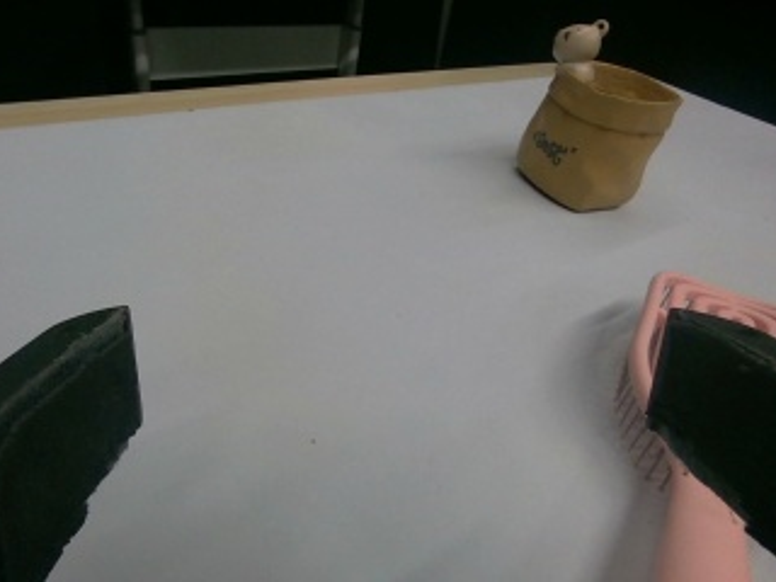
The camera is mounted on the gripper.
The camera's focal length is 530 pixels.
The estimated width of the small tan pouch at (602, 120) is 7.5cm.
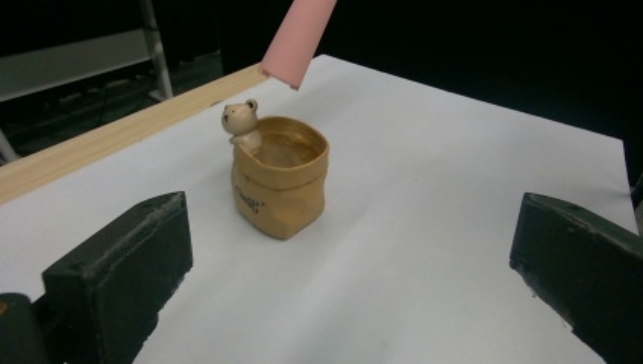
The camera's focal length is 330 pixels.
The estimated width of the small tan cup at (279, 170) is 7.4cm.
